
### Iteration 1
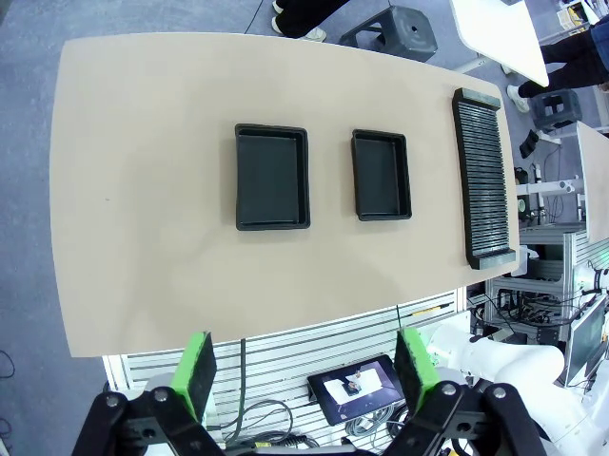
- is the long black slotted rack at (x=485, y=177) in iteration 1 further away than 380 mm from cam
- yes

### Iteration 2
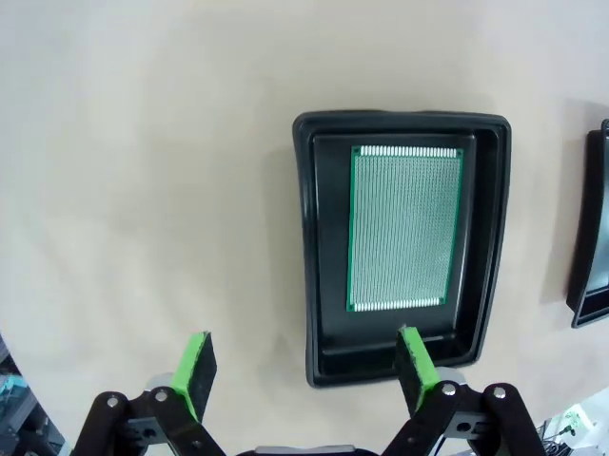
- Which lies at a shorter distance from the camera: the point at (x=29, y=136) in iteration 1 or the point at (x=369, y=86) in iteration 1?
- the point at (x=369, y=86) in iteration 1
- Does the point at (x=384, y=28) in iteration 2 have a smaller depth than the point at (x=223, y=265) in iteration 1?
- yes
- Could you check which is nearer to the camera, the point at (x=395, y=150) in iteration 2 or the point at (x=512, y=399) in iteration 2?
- the point at (x=512, y=399) in iteration 2
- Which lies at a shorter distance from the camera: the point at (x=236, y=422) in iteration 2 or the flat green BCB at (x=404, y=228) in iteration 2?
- the flat green BCB at (x=404, y=228) in iteration 2
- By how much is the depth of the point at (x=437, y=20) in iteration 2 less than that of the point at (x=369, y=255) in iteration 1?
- 532 mm
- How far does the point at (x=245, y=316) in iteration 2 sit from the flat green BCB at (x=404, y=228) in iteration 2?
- around 133 mm
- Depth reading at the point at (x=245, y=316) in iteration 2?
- around 251 mm
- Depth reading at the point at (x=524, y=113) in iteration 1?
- around 2442 mm
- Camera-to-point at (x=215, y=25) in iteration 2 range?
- around 186 mm
